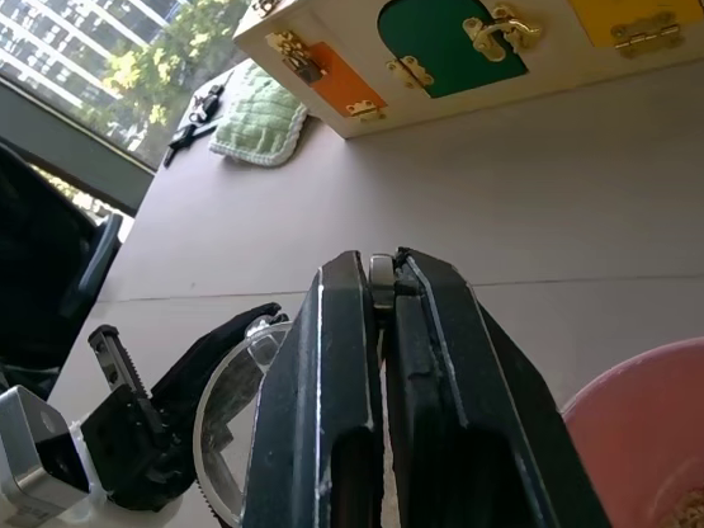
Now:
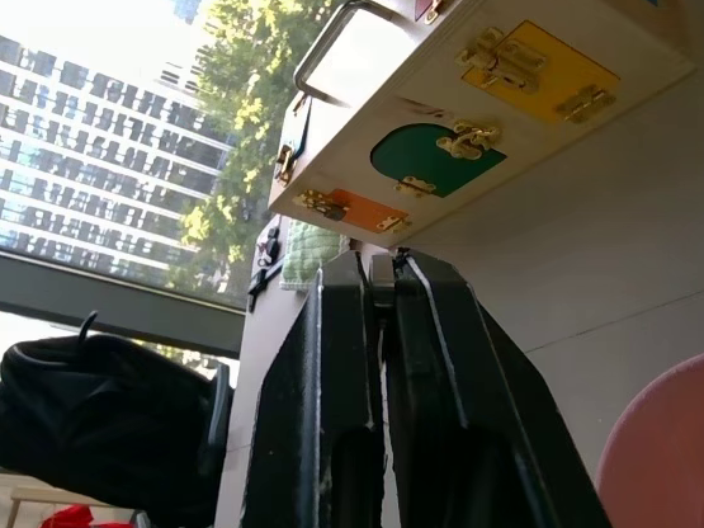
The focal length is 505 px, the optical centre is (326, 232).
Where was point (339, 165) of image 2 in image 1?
[339, 13]
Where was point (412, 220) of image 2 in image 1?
[388, 114]
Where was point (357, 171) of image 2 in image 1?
[355, 28]
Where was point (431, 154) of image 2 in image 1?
[450, 36]
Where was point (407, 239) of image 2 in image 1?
[373, 134]
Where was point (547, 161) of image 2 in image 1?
[563, 94]
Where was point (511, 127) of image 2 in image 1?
[554, 34]
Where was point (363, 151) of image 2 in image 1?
[375, 2]
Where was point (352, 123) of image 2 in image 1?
out of view
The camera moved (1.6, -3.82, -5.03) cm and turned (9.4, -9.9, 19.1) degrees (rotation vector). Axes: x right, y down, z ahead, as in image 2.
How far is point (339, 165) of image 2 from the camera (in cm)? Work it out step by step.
In image 1: (339, 13)
Lens distortion: small
With the camera's turn undone = (339, 13) rotated by (-9.4, 9.9, -19.1) degrees = (367, 96)
Disparity in y = 96 - 165 = -69 px
Pixels from centre = 96 - 232 = -136 px
Depth = (focal length * move down - pixels from centre * move ahead) / disparity = (505 * (-3.82) - (-136) * (-5.03)) / (-69) = (-1929.1 - 684.08) / (-69) = -2613.18 / (-69) = 37.9 cm
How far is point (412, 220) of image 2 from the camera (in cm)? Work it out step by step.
In image 1: (388, 114)
Lens distortion: small
With the camera's turn undone = (388, 114) rotated by (-9.4, 9.9, -19.1) degrees = (446, 167)
Disparity in y = 167 - 220 = -53 px
Pixels from centre = 167 - 232 = -65 px
Depth = (focal length * move down - pixels from centre * move ahead) / disparity = (505 * (-3.82) - (-65) * (-5.03)) / (-53) = (-1929.1 - 326.95) / (-53) = -2256.05 / (-53) = 42.6 cm
